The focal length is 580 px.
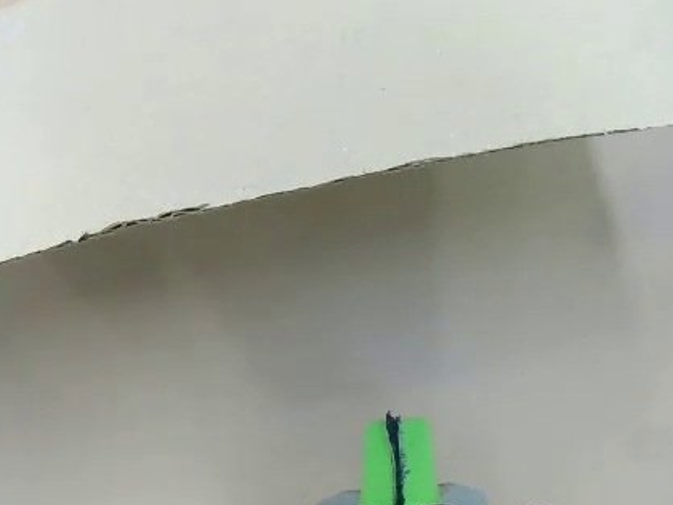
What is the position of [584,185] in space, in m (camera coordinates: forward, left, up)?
(0.286, -0.130, 0.037)

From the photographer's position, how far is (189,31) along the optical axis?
0.16 metres

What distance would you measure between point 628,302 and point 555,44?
6.99 inches

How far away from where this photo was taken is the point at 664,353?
0.27 meters

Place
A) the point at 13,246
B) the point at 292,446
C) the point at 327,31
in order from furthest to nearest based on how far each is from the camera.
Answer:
the point at 292,446
the point at 327,31
the point at 13,246

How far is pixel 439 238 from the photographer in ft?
0.93

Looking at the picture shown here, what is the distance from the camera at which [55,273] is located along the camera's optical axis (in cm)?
28.3

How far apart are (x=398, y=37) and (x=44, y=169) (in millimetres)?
104

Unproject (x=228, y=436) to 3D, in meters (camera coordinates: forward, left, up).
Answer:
(0.270, 0.053, -0.089)

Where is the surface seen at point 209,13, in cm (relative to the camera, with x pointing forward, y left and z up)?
(16.8, 3.9, 7.4)

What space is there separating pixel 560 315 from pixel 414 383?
0.08 metres

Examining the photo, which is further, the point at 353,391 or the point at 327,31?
the point at 353,391

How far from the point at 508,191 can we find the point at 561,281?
0.173 ft

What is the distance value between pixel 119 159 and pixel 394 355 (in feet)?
0.57

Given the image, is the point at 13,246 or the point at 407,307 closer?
the point at 13,246

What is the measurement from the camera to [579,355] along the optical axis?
0.27 metres

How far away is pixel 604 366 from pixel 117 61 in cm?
25.9

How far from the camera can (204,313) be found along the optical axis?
0.28 metres

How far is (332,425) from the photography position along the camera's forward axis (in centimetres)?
27.0

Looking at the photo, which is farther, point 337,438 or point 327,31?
point 337,438

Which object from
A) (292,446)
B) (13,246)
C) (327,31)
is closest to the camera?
(13,246)

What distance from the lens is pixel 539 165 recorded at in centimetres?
28.8

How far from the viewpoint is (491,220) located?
0.931ft
